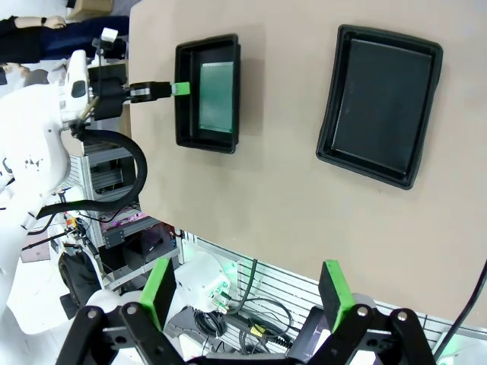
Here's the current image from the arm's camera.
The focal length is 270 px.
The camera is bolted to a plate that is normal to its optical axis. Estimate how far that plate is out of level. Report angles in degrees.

40

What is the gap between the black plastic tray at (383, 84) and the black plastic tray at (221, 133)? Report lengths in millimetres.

132

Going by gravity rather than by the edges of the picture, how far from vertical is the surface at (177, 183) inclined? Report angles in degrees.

90

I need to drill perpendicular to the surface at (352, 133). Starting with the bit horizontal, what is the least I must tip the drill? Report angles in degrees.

88

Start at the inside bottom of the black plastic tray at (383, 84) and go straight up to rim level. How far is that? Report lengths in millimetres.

30

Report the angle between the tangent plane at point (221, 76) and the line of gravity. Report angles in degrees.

87

